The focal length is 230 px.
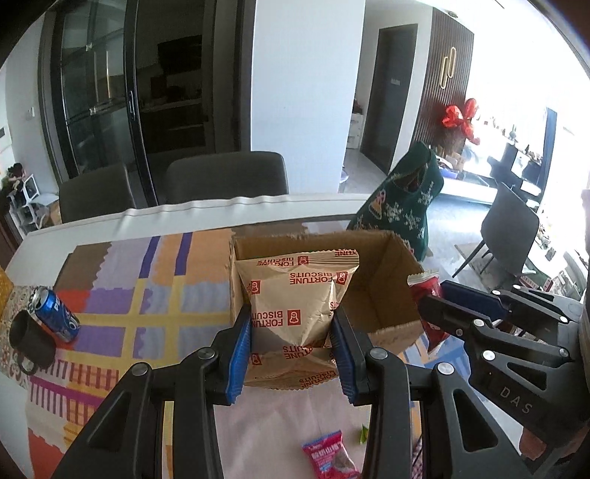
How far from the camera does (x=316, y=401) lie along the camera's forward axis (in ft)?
0.846

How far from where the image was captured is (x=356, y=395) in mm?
62

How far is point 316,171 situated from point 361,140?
2.340 metres

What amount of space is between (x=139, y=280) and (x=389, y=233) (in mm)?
465

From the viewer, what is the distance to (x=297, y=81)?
1038mm

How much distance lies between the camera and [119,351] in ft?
0.871

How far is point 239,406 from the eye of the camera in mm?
242

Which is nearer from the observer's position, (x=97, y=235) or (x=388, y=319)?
(x=388, y=319)

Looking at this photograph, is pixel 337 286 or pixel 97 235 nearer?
pixel 337 286

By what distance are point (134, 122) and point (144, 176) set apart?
1.280 ft

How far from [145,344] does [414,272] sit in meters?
0.420

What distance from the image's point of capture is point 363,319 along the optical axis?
358 mm

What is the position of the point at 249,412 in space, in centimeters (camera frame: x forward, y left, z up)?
(23.7, 6.1, -22.9)

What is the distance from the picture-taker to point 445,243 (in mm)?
1743

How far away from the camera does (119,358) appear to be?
256 mm

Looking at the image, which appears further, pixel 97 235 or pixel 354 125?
pixel 354 125

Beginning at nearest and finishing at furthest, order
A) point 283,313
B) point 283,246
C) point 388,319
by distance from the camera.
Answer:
point 283,313, point 283,246, point 388,319

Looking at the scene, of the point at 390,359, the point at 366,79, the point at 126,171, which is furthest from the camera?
the point at 366,79

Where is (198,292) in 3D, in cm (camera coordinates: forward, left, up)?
(38.1, 17.3, -9.5)

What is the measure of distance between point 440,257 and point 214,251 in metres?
1.770

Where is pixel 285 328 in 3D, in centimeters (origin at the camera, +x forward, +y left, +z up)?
(9.6, 0.4, -3.9)

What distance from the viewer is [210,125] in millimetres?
1336

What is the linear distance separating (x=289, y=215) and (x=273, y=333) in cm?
50.2
